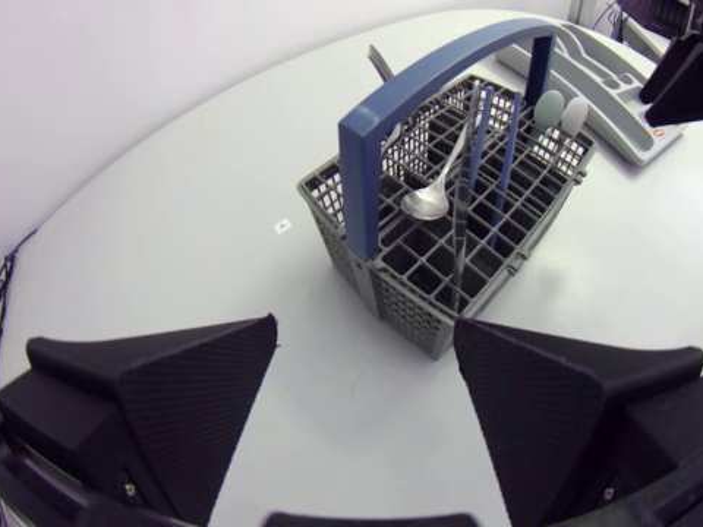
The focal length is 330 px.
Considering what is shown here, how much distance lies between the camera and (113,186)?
46.5cm

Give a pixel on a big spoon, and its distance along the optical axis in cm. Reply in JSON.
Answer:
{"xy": [426, 198], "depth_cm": 19.2}

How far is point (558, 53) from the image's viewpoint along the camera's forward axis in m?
0.408

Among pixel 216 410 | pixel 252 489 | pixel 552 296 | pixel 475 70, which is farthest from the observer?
pixel 475 70

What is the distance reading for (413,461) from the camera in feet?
0.779

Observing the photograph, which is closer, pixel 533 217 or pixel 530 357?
pixel 530 357

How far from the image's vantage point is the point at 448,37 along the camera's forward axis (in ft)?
1.803

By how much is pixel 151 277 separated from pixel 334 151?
28.6cm

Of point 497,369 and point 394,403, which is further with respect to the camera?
point 394,403

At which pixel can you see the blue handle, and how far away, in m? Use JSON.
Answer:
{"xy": [413, 95], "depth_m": 0.125}

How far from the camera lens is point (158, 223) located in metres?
0.402

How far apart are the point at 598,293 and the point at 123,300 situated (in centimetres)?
55.0

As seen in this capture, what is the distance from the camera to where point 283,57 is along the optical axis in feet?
1.869

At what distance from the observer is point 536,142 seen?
0.730ft

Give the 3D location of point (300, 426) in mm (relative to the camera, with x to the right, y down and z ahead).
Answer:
(-45, 143, 264)

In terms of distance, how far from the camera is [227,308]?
32.8cm

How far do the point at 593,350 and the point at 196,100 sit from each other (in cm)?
68.3

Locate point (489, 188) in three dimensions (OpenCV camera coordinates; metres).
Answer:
(0.095, -0.051, 0.210)

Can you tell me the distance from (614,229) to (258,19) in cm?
66.6
